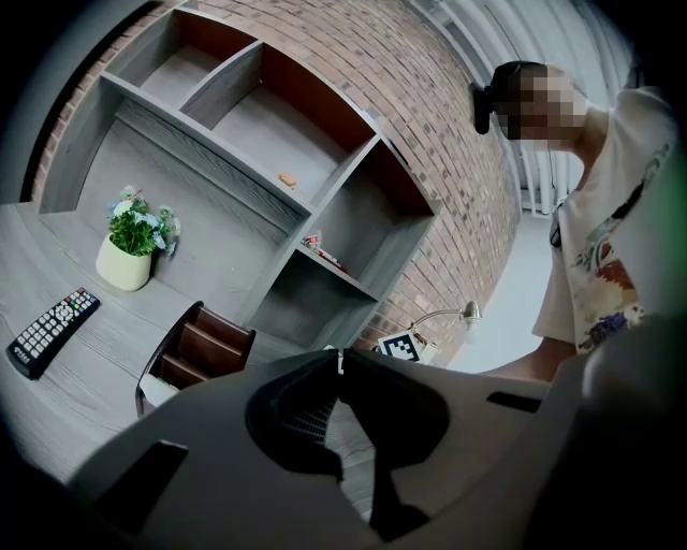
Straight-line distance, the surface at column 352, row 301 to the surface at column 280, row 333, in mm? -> 240 mm
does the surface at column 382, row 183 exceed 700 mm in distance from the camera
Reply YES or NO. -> NO
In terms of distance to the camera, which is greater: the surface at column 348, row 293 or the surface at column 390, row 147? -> the surface at column 348, row 293
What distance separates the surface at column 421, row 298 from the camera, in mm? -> 690 mm
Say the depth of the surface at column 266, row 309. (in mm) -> 422 mm
